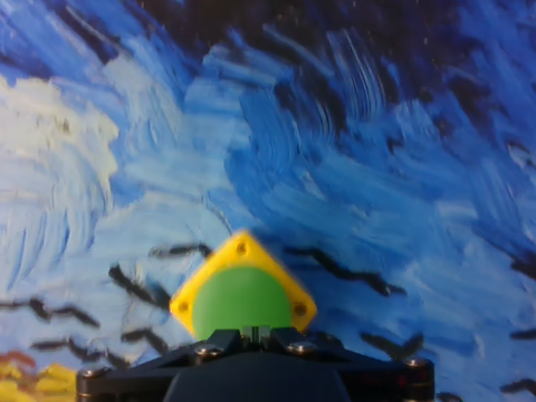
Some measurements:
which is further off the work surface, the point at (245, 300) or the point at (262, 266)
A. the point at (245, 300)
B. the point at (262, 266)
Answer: A. the point at (245, 300)
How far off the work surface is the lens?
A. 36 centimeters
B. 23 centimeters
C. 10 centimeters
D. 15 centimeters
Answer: A. 36 centimeters
